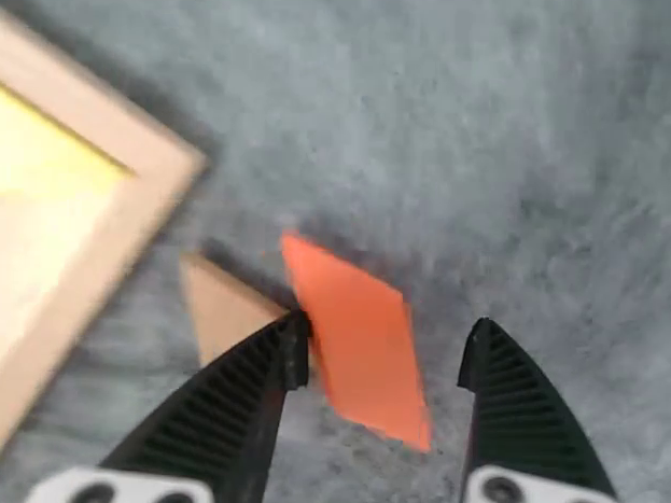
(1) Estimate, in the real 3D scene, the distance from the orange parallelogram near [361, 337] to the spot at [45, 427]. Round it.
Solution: 4 inches
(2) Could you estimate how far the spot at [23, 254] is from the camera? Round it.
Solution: 5 inches
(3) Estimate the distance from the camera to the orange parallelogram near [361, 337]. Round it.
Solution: 5 inches
